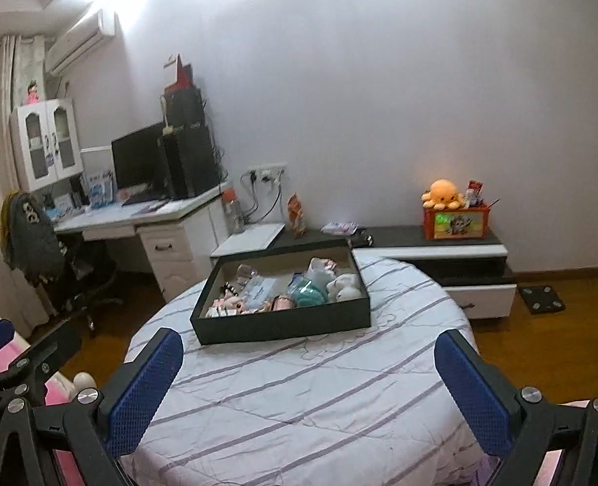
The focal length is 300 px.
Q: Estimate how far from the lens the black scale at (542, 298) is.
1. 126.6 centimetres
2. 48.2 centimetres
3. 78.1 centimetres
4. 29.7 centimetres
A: 1
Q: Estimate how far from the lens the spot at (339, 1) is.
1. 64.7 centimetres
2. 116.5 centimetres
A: 2
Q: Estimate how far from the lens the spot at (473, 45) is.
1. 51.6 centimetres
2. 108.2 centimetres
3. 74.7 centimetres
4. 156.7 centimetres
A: 2
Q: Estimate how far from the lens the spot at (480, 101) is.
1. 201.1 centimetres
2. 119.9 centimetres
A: 2
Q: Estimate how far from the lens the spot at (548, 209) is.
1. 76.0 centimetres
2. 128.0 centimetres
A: 2
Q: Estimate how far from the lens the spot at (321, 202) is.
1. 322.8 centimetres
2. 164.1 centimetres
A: 2
